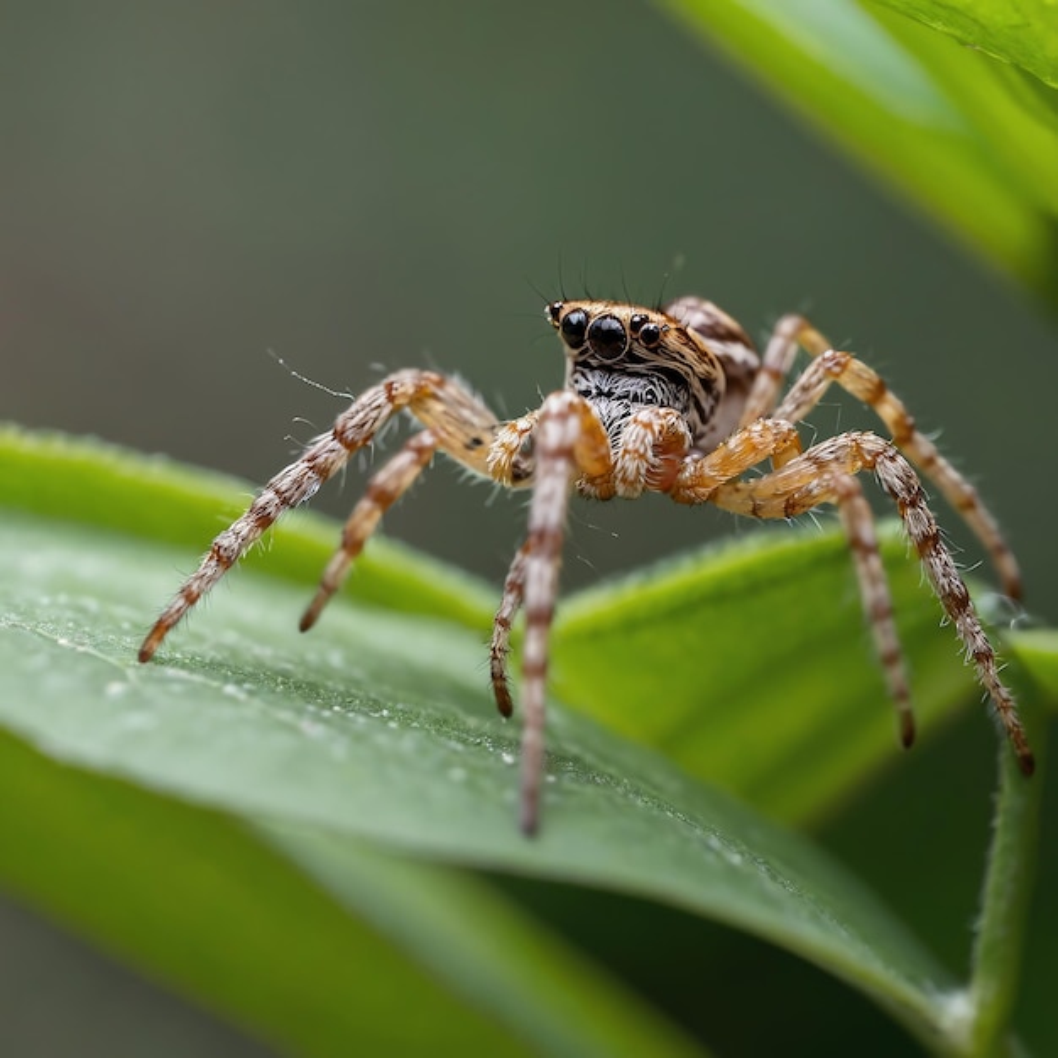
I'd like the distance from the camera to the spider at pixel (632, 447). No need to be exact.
The spider at pixel (632, 447) sits about 4 centimetres away.
